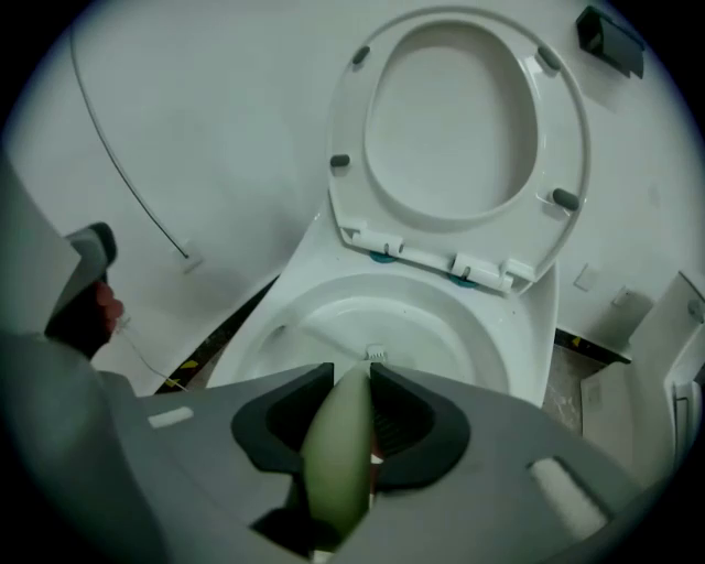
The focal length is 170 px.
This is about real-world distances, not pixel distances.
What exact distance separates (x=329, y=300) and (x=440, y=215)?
8.80 inches

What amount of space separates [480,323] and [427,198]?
0.604ft

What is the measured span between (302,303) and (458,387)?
240 millimetres

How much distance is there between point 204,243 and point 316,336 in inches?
22.34

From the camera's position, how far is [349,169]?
0.769ft

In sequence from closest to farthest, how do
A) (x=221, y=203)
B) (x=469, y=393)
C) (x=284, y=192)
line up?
(x=469, y=393) < (x=221, y=203) < (x=284, y=192)

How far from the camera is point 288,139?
598 millimetres

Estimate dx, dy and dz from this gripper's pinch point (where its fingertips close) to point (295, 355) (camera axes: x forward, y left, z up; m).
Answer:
(0.166, 0.091, -0.076)

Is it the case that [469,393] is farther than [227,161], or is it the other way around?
[227,161]

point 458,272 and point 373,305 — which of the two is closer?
point 458,272

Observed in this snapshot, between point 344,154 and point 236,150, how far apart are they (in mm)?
560

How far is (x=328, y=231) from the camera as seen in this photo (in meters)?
0.31

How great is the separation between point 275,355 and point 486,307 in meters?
0.33

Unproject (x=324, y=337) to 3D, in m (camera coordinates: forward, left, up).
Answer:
(0.295, 0.050, -0.102)

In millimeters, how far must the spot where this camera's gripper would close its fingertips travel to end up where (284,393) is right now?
49

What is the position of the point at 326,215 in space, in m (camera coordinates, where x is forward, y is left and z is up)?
(0.298, 0.047, 0.126)

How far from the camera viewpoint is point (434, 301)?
9.80 inches

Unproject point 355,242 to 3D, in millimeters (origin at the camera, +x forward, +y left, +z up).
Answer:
(288, -7, 69)

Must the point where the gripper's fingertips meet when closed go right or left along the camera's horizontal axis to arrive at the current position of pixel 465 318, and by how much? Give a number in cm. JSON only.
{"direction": "right", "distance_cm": 17.2}

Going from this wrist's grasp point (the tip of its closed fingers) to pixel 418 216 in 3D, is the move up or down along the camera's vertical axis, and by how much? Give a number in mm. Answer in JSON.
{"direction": "up", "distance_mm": 145}

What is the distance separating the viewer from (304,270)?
0.28 meters

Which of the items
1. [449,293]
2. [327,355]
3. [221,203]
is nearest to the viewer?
[449,293]

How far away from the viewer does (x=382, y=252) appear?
270 mm

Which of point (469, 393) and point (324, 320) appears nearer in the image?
point (469, 393)

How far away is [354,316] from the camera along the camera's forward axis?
1.004 ft

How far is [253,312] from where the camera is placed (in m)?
0.23

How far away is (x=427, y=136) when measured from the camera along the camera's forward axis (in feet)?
0.58
